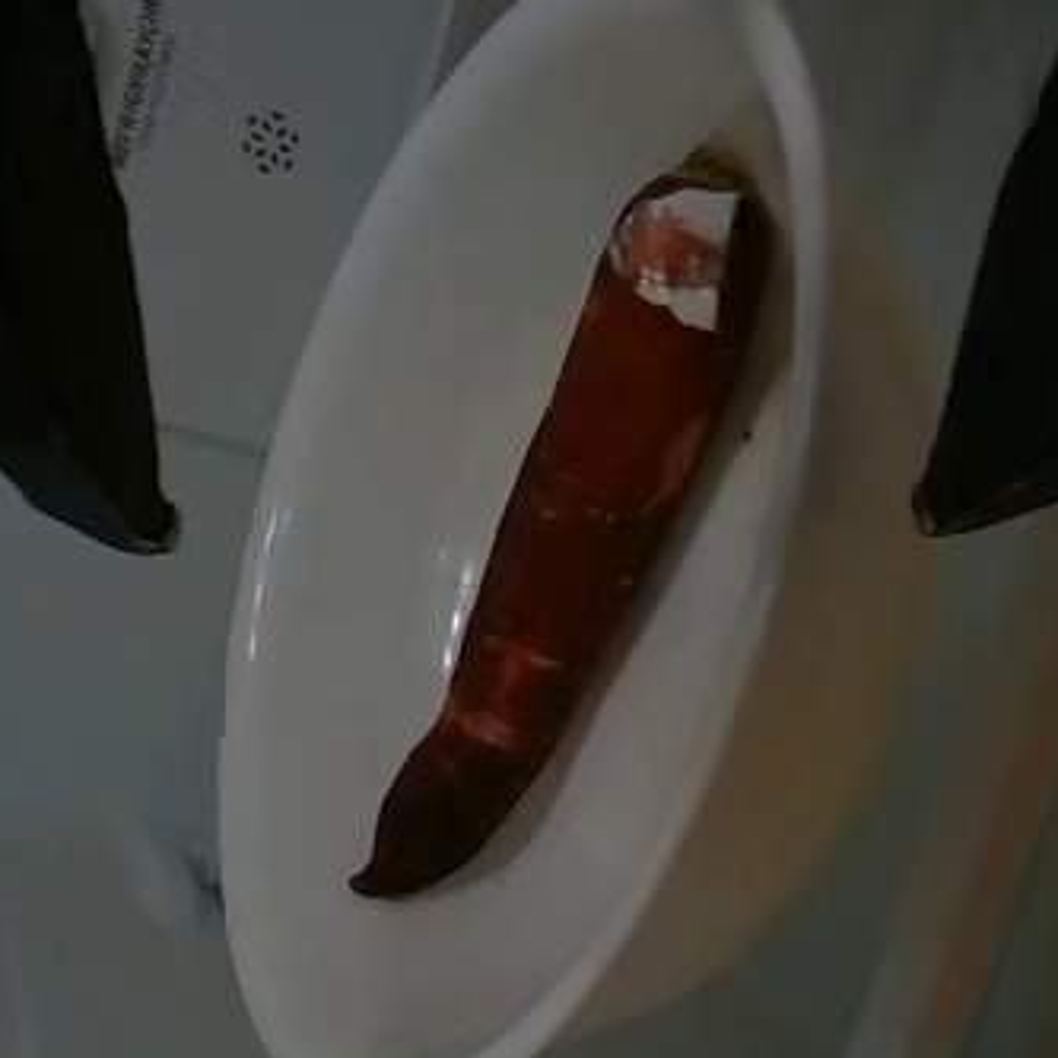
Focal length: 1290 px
Tell me how far into the scene the white plate sits, measured from the camera.
8.1 inches
I'm about to grab the reddish sausage. How wide is it?
1.0 inches
Compute the real length of the reddish sausage.
4.5 inches
what depth is the reddish sausage at
7.6 inches
